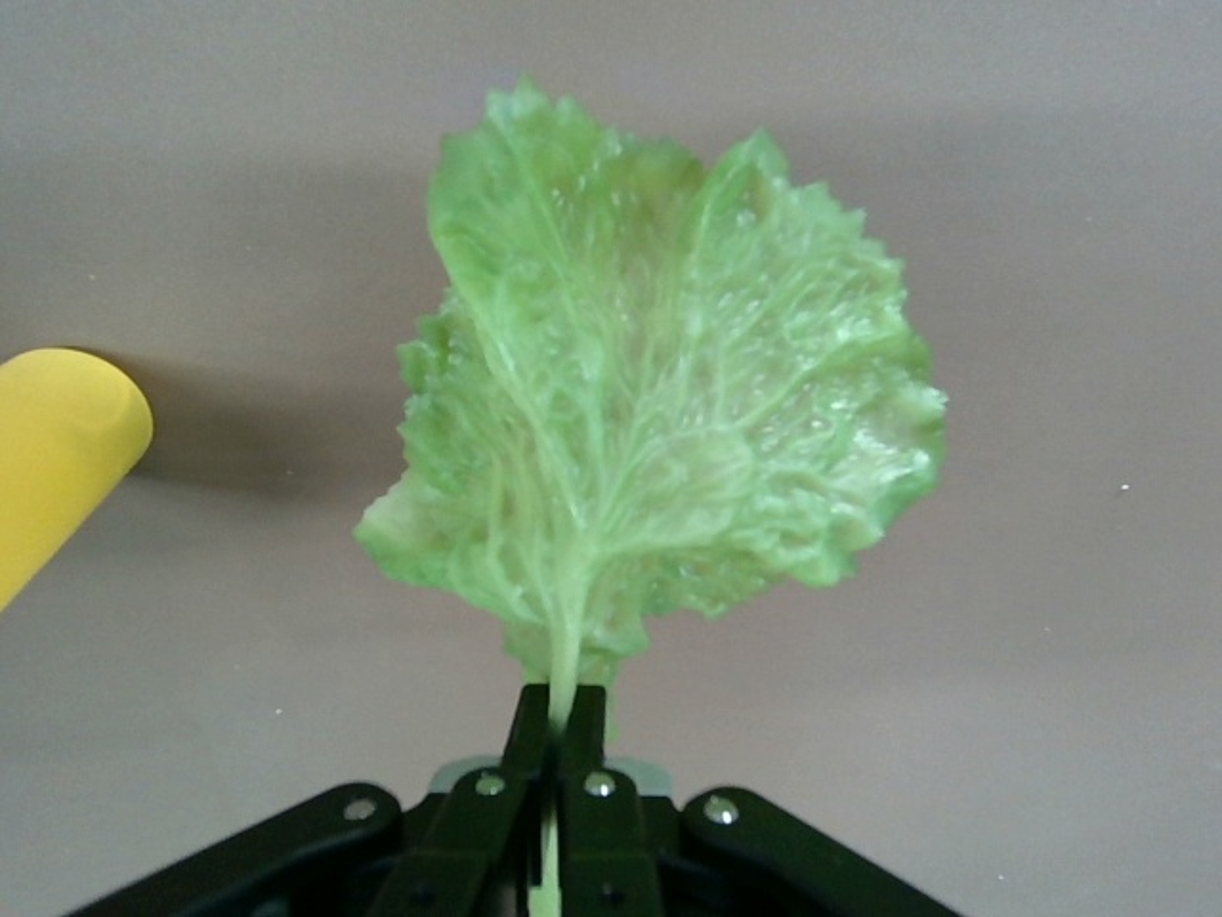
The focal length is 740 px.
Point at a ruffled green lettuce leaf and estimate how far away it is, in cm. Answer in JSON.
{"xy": [659, 409], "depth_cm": 13.0}
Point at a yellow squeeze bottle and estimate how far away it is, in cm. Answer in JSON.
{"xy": [58, 449], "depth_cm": 20.3}
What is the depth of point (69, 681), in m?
0.31
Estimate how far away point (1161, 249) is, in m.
0.26
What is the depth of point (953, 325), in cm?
26.7
